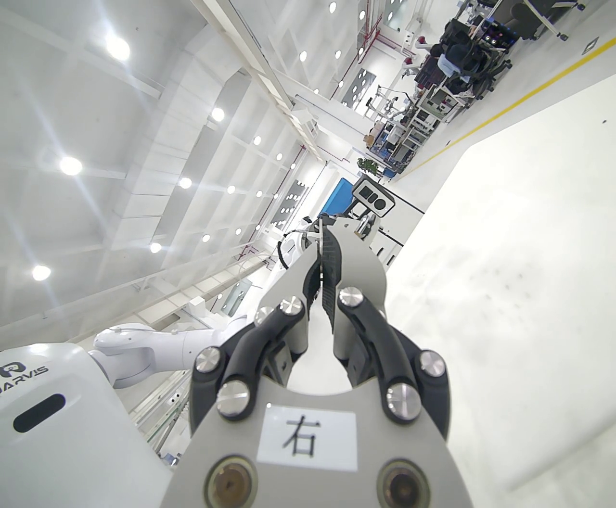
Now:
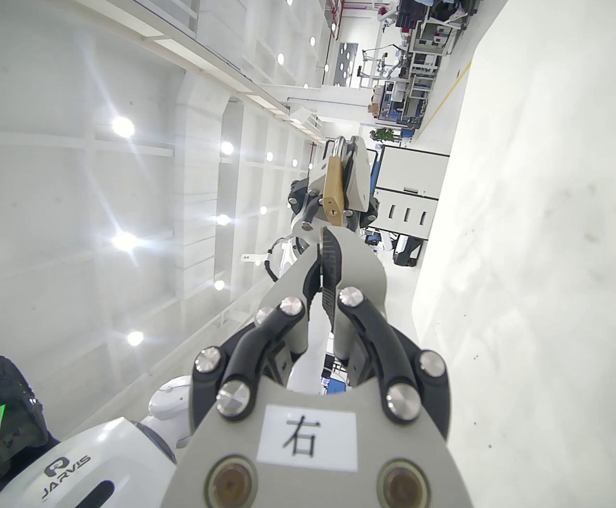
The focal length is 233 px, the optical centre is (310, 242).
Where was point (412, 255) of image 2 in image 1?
hidden
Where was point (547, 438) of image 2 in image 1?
hidden
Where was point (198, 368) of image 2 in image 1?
on the gripper
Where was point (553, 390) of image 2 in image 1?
hidden
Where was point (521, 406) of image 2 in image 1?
hidden
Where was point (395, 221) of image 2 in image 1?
hidden
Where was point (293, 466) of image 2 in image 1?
on the gripper
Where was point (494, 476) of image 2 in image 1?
hidden
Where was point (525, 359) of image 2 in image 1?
hidden
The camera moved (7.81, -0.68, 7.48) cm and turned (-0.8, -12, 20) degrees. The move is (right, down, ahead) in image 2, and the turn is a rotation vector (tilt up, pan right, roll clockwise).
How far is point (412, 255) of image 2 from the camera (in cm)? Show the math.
In image 1: hidden, so can't triangulate
Depth ≈ 310.5 cm
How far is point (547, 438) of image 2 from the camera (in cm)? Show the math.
In image 1: hidden, so can't triangulate
Depth ≈ 15.2 cm
